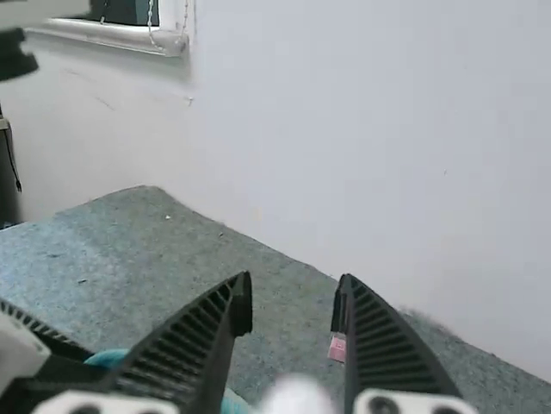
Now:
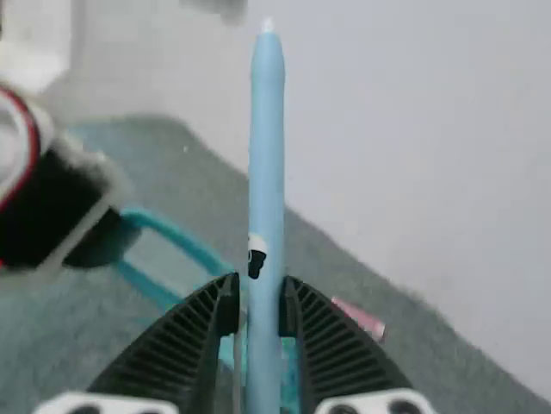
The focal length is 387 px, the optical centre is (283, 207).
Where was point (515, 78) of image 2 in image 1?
[450, 59]
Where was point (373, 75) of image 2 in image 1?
[321, 85]
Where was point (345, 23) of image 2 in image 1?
[284, 42]
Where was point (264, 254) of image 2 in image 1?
moved
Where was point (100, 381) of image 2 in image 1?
on the gripper
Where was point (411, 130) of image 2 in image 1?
[369, 129]
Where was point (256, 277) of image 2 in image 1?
moved
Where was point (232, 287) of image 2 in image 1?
on the gripper
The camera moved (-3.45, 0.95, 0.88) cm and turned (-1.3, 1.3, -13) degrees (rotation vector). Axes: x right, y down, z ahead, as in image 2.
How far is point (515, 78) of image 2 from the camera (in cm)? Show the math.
Same point in image 1: (450, 59)
Lens distortion: small
Without the rotation = (450, 59) rotated by (1.3, -1.3, 13) degrees = (471, 91)
Shift in x = 471 - 515 = -44 px
Pixels from centre = 471 - 283 = 188 px
Depth = (focal length * move right - pixels from centre * move ahead) / shift = (387 * (-3.45) - 188 * 0.88) / (-44) = (-1335.15 - 165.44) / (-44) = -1500.59 / (-44) = 34.1 cm
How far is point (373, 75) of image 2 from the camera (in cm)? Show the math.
Same point in image 1: (321, 85)
Lens distortion: small
Without the rotation = (321, 85) rotated by (1.3, -1.3, 13) degrees = (340, 86)
Shift in x = 340 - 373 = -33 px
Pixels from centre = 340 - 283 = 57 px
Depth = (focal length * move right - pixels from centre * move ahead) / shift = (387 * (-3.45) - 57 * 0.88) / (-33) = (-1335.15 - 50.16) / (-33) = -1385.31 / (-33) = 42.0 cm
